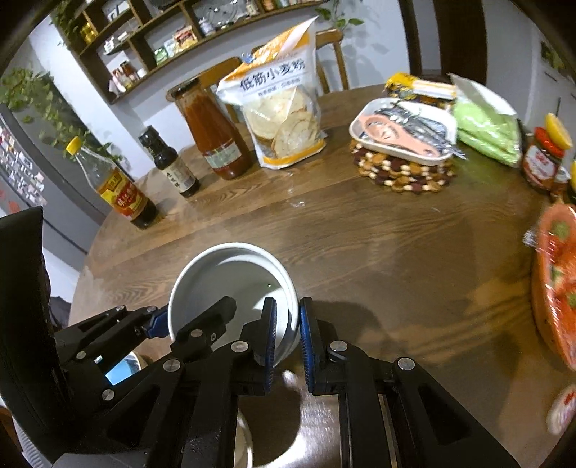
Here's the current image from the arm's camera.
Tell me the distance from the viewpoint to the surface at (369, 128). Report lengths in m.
0.250 m
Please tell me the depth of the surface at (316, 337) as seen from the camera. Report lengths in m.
0.084 m
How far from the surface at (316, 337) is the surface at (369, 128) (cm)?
27.3 cm
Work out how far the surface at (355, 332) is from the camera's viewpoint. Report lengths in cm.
19.1 cm
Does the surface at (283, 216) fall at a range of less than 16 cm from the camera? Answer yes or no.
No
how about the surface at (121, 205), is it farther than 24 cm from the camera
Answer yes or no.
Yes
